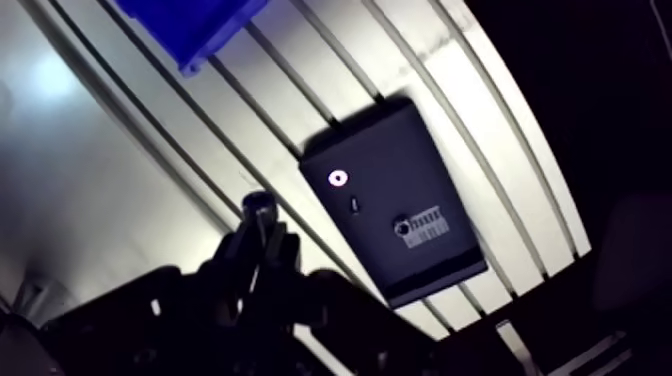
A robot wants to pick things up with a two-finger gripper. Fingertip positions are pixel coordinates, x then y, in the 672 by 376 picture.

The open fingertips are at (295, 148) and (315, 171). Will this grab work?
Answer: No

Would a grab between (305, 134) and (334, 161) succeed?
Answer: Yes

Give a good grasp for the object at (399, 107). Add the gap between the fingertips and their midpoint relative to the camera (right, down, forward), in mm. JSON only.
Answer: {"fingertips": [[339, 118], [361, 143]], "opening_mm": 32, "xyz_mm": [18, -64, 363]}

